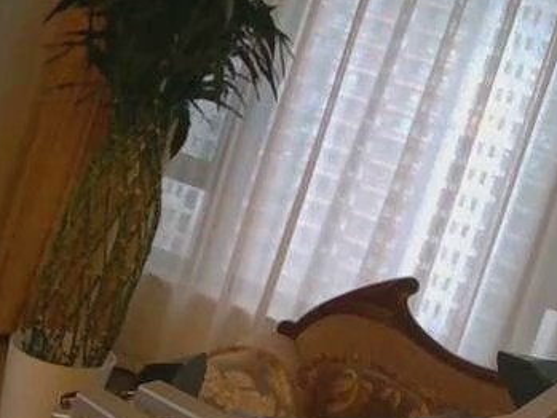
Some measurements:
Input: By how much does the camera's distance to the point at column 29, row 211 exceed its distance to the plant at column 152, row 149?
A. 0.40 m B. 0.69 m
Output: B. 0.69 m
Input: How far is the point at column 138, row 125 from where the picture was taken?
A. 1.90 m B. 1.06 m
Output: A. 1.90 m
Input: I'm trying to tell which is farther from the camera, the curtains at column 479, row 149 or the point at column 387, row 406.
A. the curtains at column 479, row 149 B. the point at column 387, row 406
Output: A. the curtains at column 479, row 149
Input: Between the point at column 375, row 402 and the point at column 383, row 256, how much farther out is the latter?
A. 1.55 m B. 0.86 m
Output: B. 0.86 m
